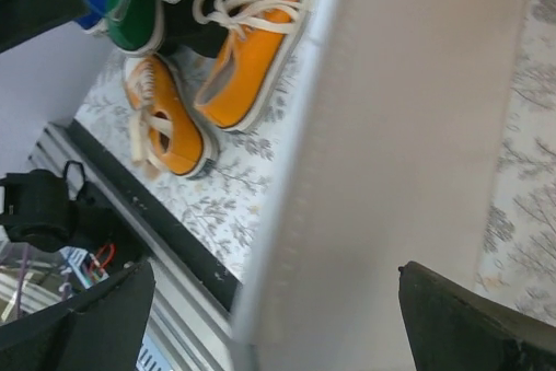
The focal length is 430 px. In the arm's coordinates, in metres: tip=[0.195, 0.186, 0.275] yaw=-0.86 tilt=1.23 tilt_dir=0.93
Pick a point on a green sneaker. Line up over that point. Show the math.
Green sneaker: at (136, 18)
Spot straight below the gripper: (439, 314)
Offset right in the image ≈ -0.271 m
Offset up in the image ≈ 0.334 m
Image right, in the arm's axes = (cos(yaw), sin(yaw)) = (cos(-0.86), sin(-0.86)) = (0.652, -0.758)
Image up, in the arm's axes = (-sin(yaw), cos(yaw)) = (0.758, 0.652)
Move = offset right × image right + offset up × image up = -0.271 × (0.652, -0.758) + 0.334 × (0.758, 0.652) = (0.076, 0.423) m
Goal = tip + move = (0.195, 0.186) + (0.076, 0.423) = (0.271, 0.609) m
Length of the move = √(0.076² + 0.423²) = 0.430 m
Already lined up (within 0.02 m)? 0.430 ≥ 0.02, so no
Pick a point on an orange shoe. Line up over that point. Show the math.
Orange shoe: at (168, 143)
Spot straight below the gripper: (439, 314)
Offset right in the image ≈ -0.293 m
Offset up in the image ≈ 0.216 m
Image right, in the arm's axes = (cos(yaw), sin(yaw)) = (cos(-0.86), sin(-0.86)) = (0.652, -0.758)
Image up, in the arm's axes = (-sin(yaw), cos(yaw)) = (0.758, 0.652)
Move = offset right × image right + offset up × image up = -0.293 × (0.652, -0.758) + 0.216 × (0.758, 0.652) = (-0.027, 0.363) m
Goal = tip + move = (0.195, 0.186) + (-0.027, 0.363) = (0.168, 0.549) m
Length of the move = √((-0.027)² + 0.363²) = 0.364 m
Already lined up (within 0.02 m)? 0.364 ≥ 0.02, so no
